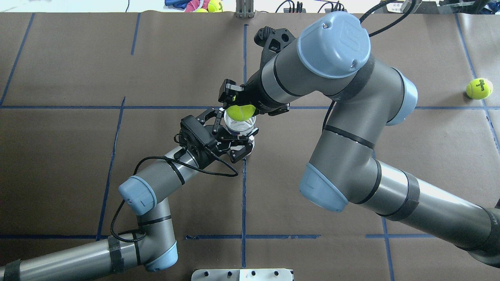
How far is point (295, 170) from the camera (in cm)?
82.2
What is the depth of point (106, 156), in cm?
83.1
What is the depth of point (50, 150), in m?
0.835
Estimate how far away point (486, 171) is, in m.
0.829
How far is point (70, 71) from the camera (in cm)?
93.9
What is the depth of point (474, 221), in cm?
41.5
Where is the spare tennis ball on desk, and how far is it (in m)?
(214, 6), 1.114 m
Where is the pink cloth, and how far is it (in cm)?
(192, 6), 116.3 cm
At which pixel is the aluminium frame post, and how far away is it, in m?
(244, 8), 0.992 m
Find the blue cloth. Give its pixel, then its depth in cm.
(183, 4), 116.7 cm
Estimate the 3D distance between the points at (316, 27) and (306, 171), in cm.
19.8
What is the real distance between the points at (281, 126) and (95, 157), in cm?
58.0
